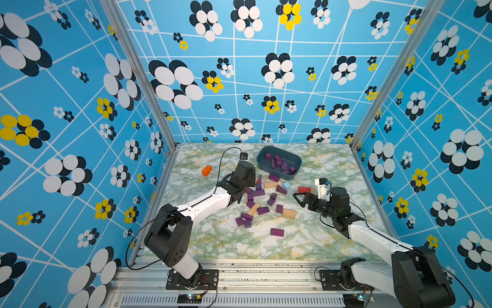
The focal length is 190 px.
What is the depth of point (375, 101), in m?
1.00
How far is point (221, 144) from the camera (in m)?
1.24
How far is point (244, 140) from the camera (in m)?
1.25
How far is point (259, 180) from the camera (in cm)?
102.9
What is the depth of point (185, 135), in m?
1.22
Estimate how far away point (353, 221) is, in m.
0.63
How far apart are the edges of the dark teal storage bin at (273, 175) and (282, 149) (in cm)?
18.6
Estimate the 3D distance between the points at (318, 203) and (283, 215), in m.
0.21
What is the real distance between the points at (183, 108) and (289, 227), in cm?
85.0
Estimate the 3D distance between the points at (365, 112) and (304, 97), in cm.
37.6
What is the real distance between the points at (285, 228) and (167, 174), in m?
0.74
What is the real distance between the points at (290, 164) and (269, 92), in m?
0.42
